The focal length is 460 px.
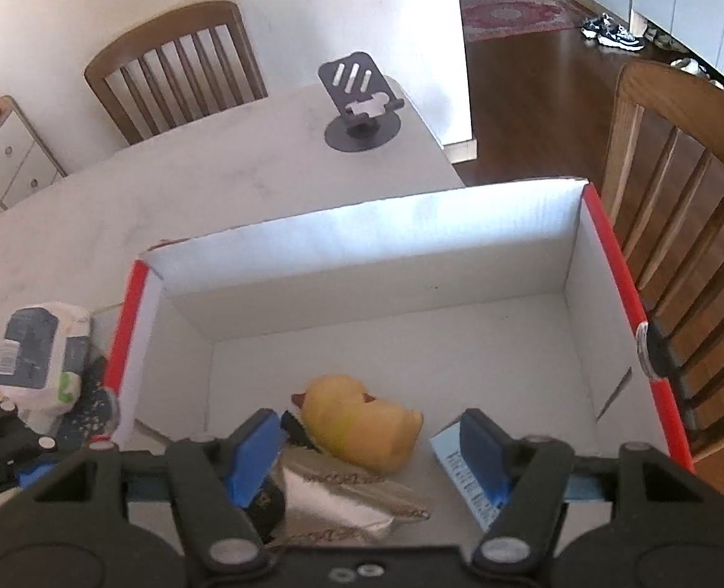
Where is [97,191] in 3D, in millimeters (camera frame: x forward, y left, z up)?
(546, 361, 143)

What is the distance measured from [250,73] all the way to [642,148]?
4.518ft

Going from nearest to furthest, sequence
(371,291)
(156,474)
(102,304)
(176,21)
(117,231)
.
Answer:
(156,474) < (371,291) < (102,304) < (117,231) < (176,21)

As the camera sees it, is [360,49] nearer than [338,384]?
No

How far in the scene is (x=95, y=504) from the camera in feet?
0.196

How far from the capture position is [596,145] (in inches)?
58.32

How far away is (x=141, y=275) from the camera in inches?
10.67

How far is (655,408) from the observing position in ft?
0.542

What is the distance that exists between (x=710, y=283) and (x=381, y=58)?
1.032m

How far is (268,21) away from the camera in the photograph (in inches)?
40.99

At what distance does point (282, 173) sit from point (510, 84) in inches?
66.05

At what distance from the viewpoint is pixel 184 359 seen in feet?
1.002

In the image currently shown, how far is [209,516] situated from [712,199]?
63.37 inches

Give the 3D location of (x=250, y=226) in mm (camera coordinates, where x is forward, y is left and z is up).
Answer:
(261, 64, 40)

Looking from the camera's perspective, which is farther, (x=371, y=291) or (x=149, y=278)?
(x=371, y=291)

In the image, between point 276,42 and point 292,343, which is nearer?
point 292,343

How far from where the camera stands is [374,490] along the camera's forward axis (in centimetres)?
22.5

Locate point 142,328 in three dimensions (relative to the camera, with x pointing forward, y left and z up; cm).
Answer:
(25.9, 13.5, -2.0)

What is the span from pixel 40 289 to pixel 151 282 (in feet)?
1.035

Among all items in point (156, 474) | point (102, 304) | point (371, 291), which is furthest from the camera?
point (102, 304)

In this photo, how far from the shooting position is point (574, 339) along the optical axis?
0.959ft

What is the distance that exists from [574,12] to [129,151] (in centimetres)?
263.3

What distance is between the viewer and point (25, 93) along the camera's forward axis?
985 mm
